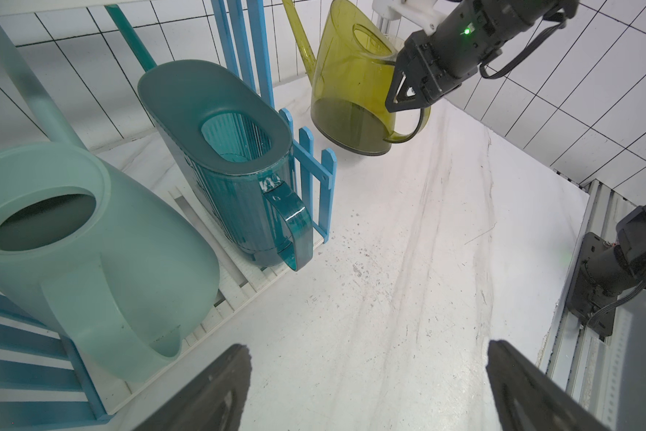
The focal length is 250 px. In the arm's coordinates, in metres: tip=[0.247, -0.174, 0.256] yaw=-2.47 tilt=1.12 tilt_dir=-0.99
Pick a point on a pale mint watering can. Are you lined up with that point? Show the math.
Pale mint watering can: pixel (107, 266)
Where the gripper would land if lowered vertically: (318, 387)
Offset right in the picture ~ -0.157 m
Offset up in the picture ~ 0.055 m
Picture right, in the arm's axes = (cos(yaw), sin(yaw)) = (cos(-2.47), sin(-2.47)) = (-0.783, -0.622)
Picture up, in the arm's axes = (-sin(yaw), cos(yaw)) = (0.622, -0.783)
Move = offset right * picture right + offset up * picture up = -0.157 * (-0.783, -0.622) + 0.055 * (0.622, -0.783) = (0.157, 0.055) m
New position = tip + move = (0.247, -0.174) + (0.157, 0.055) = (0.404, -0.119) m
Distance to move = sqrt(0.157**2 + 0.055**2) = 0.166 m
Lined up (within 0.02 m)? 0.166 >= 0.02, so no
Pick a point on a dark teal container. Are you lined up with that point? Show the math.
Dark teal container: pixel (227, 136)
Where the gripper would land if lowered vertically: (318, 387)
Offset right in the picture ~ -0.113 m
Offset up in the picture ~ 0.175 m
Picture right, in the arm's axes = (cos(yaw), sin(yaw)) = (cos(-2.47), sin(-2.47)) = (-0.783, -0.622)
Picture up, in the arm's axes = (-sin(yaw), cos(yaw)) = (0.622, -0.783)
Move = offset right * picture right + offset up * picture up = -0.113 * (-0.783, -0.622) + 0.175 * (0.622, -0.783) = (0.197, -0.067) m
New position = tip + move = (0.247, -0.174) + (0.197, -0.067) = (0.444, -0.241) m
Distance to move = sqrt(0.197**2 + (-0.067)**2) = 0.208 m
Lined up (within 0.02 m)? 0.208 >= 0.02, so no
